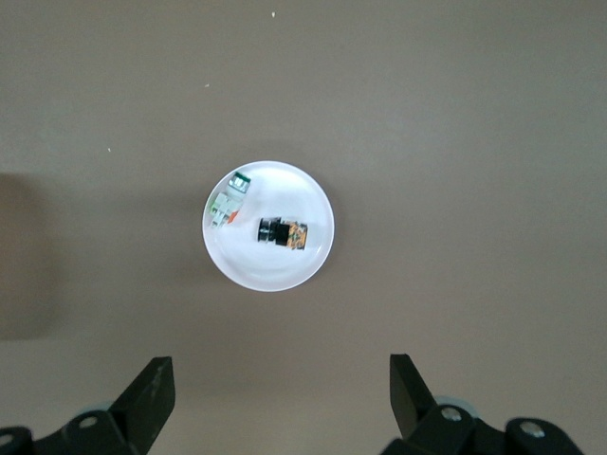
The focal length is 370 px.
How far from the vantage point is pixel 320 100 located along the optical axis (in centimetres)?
49.9

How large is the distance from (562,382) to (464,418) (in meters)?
0.602

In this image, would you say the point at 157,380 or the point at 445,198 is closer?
the point at 157,380

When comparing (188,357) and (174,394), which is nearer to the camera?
(174,394)

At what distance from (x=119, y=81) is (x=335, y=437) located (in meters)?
0.622

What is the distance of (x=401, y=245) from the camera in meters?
0.529

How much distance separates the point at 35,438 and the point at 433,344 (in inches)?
25.95

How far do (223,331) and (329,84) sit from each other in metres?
0.390

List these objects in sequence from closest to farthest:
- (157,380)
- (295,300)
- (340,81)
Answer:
(157,380) → (340,81) → (295,300)

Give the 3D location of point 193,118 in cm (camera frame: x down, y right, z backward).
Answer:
(-15.4, -15.6, -50.7)

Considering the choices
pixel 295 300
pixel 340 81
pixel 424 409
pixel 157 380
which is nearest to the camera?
pixel 424 409

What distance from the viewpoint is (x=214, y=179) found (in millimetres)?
521

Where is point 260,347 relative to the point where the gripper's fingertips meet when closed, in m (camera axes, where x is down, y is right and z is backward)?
(0.121, -0.059, -0.397)

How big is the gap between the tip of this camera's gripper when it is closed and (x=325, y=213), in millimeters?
361

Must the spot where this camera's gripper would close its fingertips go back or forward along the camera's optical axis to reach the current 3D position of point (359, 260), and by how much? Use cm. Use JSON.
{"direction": "forward", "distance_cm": 37.0}

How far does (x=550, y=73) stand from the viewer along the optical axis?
1.591ft

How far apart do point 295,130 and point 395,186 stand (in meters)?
0.160

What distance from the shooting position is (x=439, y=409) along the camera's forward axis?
0.107m

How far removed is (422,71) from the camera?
48.9cm

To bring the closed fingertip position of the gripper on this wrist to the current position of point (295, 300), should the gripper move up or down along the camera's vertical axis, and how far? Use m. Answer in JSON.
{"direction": "down", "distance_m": 0.047}

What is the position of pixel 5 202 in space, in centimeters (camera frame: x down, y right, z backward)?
(-3.9, -44.1, -53.4)

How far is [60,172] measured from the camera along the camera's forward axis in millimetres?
524

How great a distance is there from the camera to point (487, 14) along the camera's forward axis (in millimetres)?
475

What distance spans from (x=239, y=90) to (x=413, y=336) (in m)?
0.435

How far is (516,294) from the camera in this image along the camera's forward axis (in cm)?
53.6

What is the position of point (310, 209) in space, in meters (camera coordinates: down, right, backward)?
(-0.027, 0.007, -0.516)

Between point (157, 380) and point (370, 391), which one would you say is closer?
point (157, 380)
